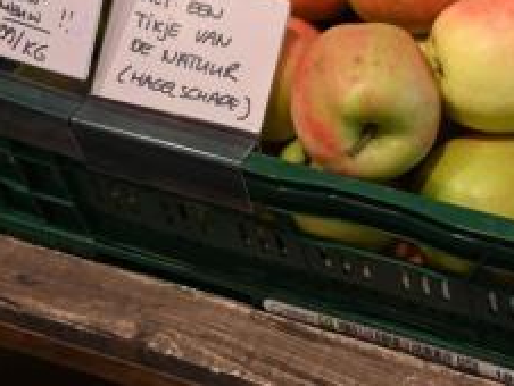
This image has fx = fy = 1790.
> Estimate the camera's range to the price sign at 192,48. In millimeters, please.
871
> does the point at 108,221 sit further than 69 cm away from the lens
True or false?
True
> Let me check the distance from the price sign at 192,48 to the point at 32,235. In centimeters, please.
20.1
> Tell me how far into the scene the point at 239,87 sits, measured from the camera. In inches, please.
34.0
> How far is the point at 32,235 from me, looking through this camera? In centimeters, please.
100.7
